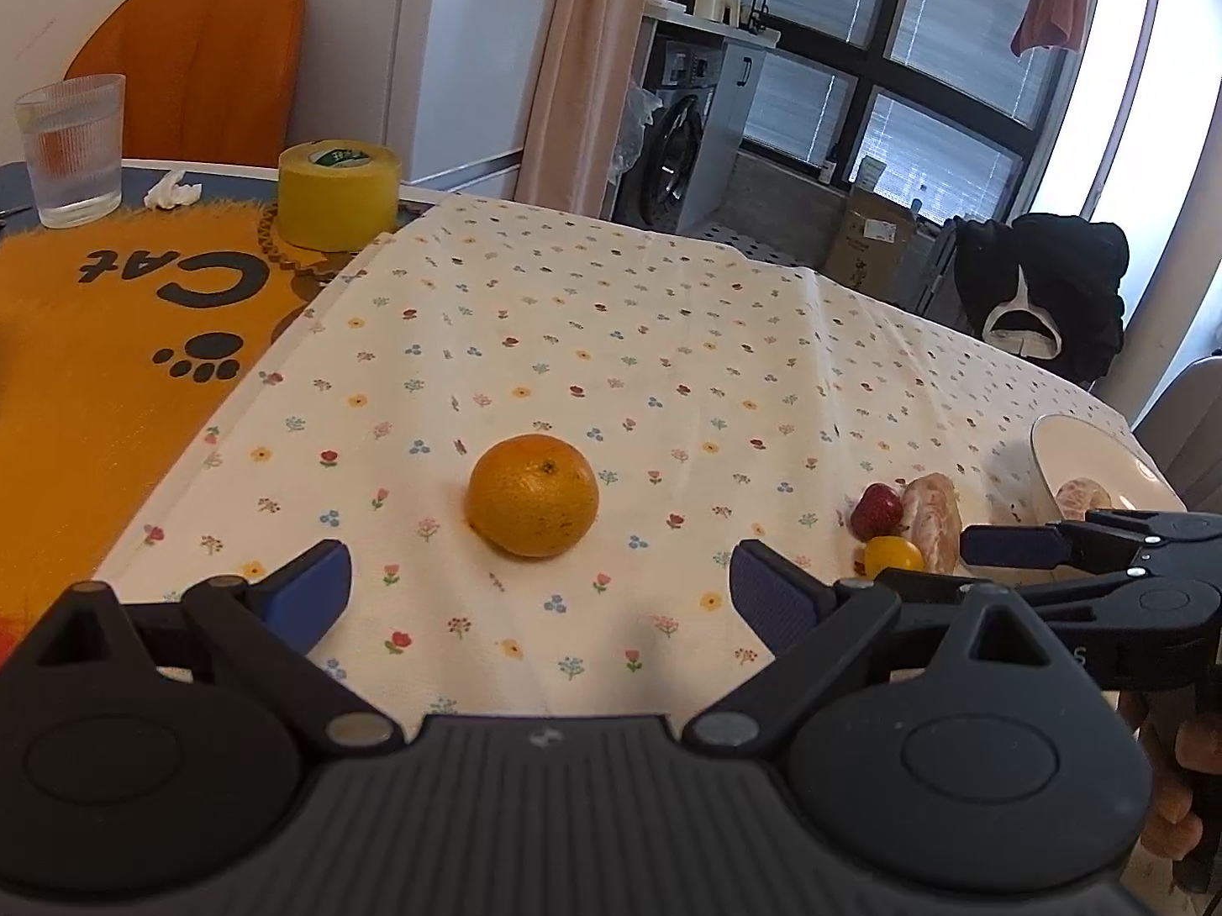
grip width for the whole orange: 1.7 inches.
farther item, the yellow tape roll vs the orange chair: The orange chair.
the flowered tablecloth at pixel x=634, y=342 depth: 13.2 inches.
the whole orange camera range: 7.6 inches.
